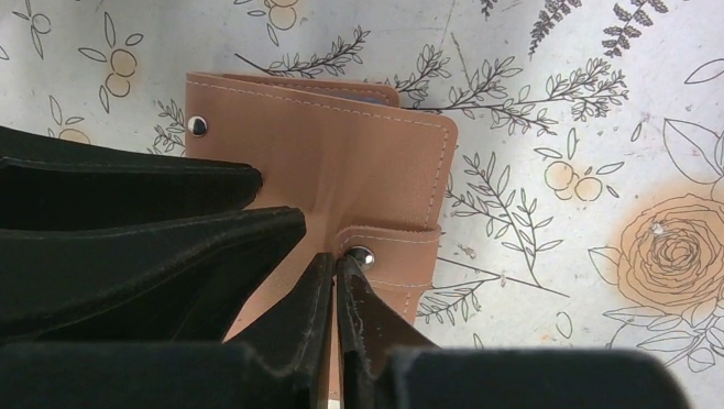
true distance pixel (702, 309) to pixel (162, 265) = 173 millimeters.
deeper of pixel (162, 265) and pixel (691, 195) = Pixel (691, 195).
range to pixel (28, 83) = 163 millimeters.
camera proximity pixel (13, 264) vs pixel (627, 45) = Pixel (13, 264).
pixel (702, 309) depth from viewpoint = 165 millimeters.
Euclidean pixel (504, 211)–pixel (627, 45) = 61 millimeters.
